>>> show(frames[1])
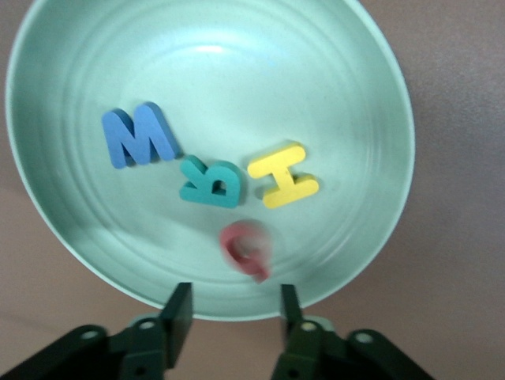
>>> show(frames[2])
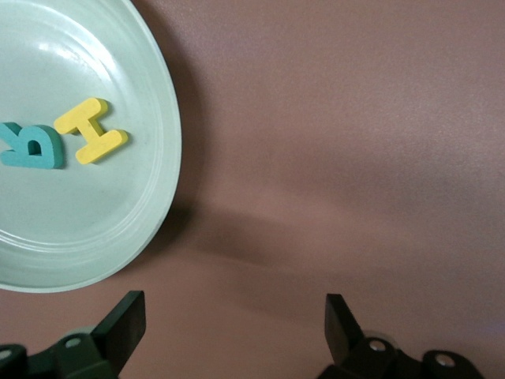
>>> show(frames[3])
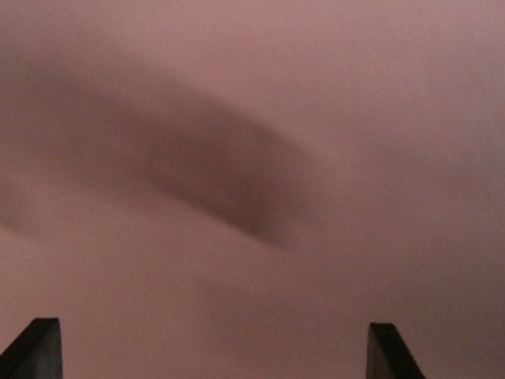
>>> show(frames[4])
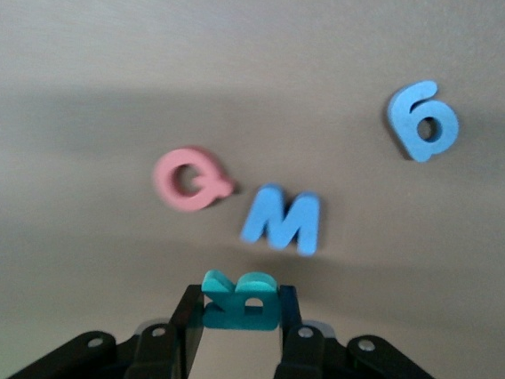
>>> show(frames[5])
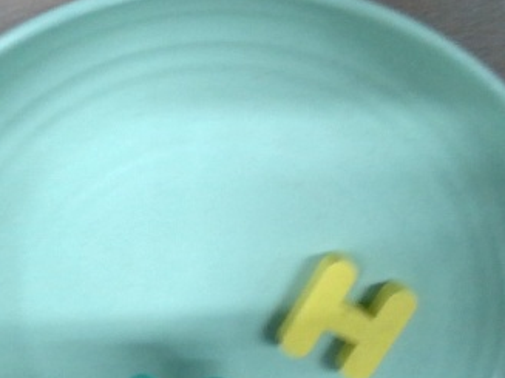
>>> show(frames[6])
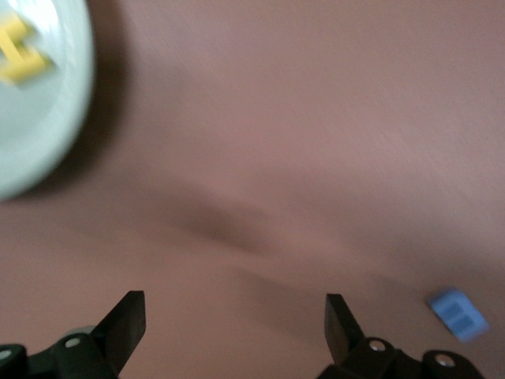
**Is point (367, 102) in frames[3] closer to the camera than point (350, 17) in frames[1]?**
No.

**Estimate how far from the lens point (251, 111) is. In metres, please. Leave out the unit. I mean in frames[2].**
0.179

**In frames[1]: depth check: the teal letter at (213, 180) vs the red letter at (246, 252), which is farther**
red letter

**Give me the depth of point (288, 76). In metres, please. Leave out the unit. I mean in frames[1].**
0.150

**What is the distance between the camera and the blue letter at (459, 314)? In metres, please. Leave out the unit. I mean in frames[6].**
0.223

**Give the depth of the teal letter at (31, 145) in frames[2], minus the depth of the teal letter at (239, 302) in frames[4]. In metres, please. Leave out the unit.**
0.032

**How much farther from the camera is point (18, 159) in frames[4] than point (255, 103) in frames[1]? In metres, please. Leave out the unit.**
0.036

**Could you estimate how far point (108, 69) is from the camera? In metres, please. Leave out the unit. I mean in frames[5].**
0.150

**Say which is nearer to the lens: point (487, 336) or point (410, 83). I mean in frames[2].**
point (410, 83)

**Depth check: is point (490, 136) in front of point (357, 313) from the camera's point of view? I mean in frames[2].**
Yes.

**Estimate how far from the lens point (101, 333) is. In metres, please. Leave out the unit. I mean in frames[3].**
0.230

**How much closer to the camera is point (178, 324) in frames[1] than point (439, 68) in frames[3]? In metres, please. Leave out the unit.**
0.042

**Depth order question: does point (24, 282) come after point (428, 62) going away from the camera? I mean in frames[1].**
Yes.

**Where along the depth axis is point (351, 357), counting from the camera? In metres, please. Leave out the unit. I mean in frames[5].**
0.171

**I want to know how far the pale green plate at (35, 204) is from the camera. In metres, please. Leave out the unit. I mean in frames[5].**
0.162

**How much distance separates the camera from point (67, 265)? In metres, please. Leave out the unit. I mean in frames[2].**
0.197

